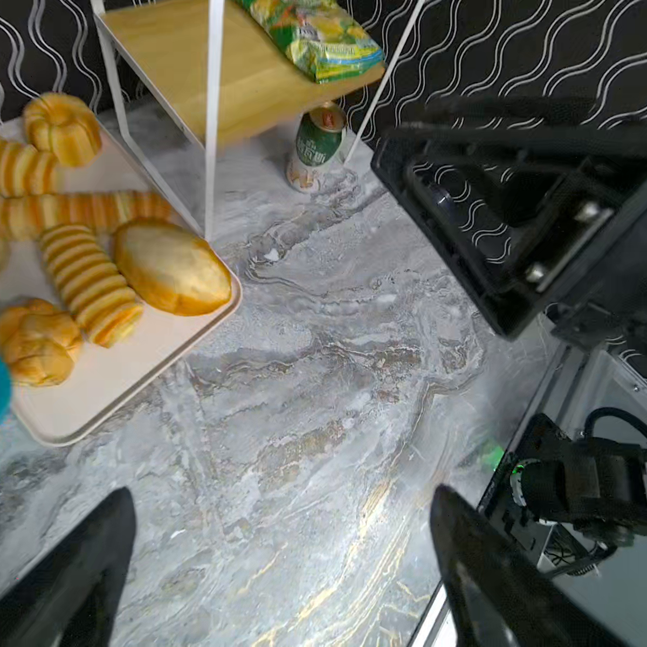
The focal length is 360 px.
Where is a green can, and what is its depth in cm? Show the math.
Position in the image: (317, 142)
Edges: (295, 140), (336, 152)
Apparent size = sqrt((336 - 295)^2 + (152 - 140)^2) = 43 px
Real size: about 5.9 cm
Distance from the camera = focal length * real size / apparent size = 360 * 5.9 / 43 = 49.4 cm
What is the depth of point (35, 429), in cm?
36.1
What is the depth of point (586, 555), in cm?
42.6
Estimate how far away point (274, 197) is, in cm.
55.9
